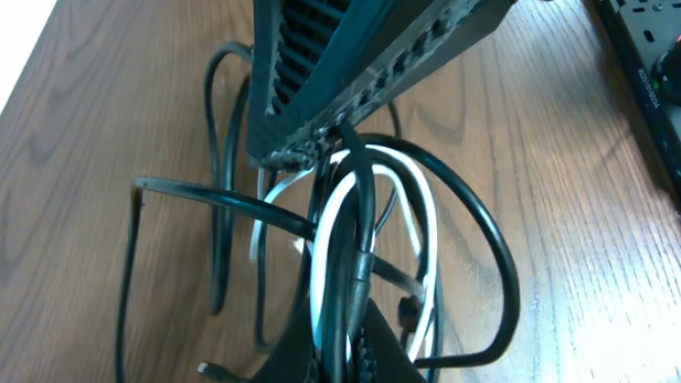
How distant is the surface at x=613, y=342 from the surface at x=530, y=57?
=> Best guess: 11.1 inches.
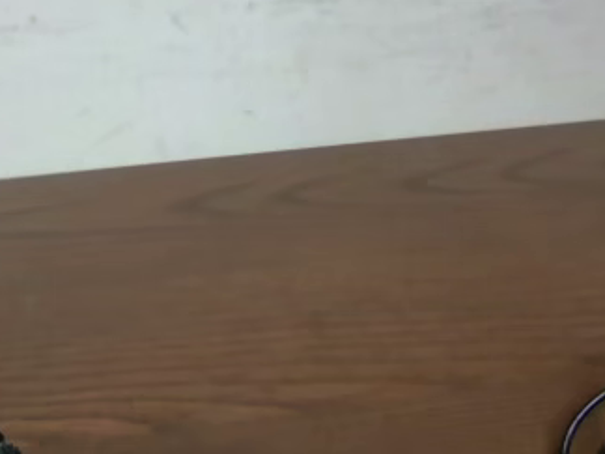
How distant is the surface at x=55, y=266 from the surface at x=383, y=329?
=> Best guess: 9.9 inches.
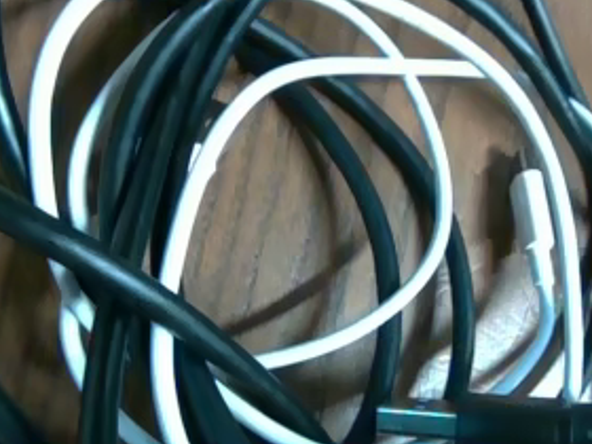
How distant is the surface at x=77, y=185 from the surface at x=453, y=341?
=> Best guess: 3.0 inches.
